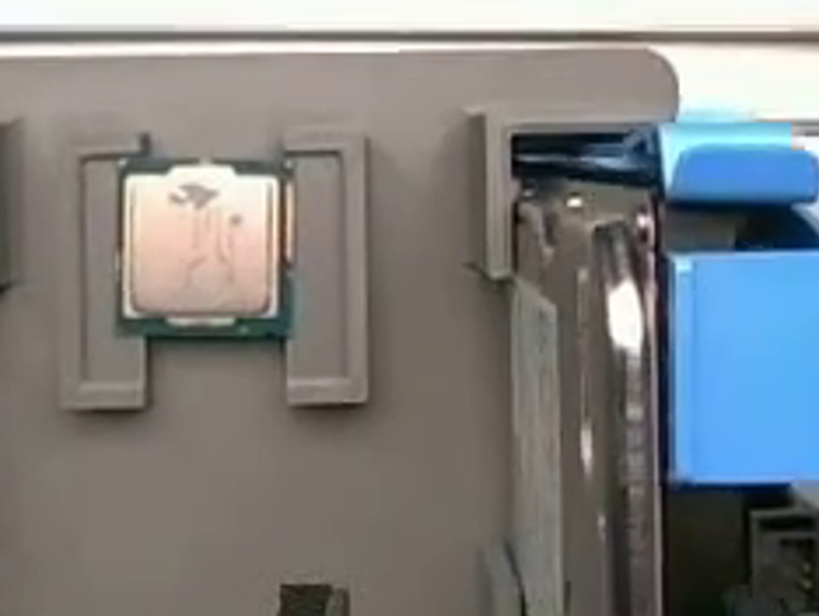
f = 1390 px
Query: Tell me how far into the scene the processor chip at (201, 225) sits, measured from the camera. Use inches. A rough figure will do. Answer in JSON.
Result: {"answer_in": 11}
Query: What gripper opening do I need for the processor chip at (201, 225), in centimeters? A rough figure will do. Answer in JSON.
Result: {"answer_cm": 4}
